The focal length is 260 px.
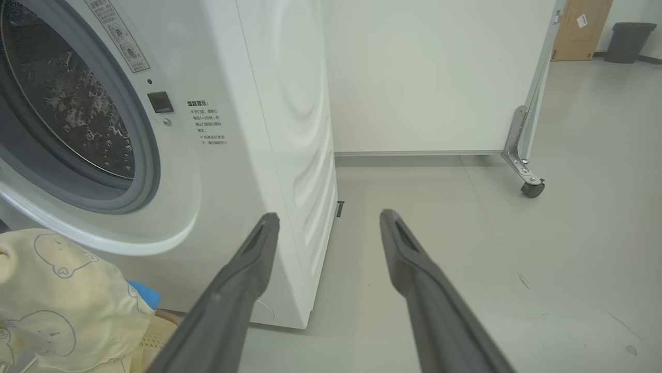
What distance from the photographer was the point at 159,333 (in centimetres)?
42.8

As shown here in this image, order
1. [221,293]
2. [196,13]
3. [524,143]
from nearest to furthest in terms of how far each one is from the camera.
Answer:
[221,293], [196,13], [524,143]

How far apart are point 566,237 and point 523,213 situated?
0.111m

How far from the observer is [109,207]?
0.396 meters

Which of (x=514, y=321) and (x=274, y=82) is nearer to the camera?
(x=274, y=82)

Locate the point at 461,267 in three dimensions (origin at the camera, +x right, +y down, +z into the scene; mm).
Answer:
(307, 192, 596)

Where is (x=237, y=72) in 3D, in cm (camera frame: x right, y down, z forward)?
(-8.6, -10.5, 23.9)

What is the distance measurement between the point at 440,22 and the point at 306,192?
2.017 feet

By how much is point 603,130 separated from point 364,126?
107.5 centimetres

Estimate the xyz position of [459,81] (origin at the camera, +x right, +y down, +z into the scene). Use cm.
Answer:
(39.1, -31.4, 77.3)

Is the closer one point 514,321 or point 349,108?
point 514,321

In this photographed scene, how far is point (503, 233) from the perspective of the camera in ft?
2.184

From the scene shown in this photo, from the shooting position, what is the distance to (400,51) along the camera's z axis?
74.6 centimetres

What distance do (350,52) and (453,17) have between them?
290 millimetres

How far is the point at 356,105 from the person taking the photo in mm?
851

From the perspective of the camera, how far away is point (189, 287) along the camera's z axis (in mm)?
459

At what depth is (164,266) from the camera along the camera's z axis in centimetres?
43.2

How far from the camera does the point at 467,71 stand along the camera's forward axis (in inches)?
29.67

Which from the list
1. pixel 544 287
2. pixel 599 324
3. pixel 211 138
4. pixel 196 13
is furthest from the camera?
pixel 544 287

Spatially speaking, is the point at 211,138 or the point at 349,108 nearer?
the point at 211,138

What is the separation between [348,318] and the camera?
0.521m

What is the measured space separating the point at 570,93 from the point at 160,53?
204.9 cm

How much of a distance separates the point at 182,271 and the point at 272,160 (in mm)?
272
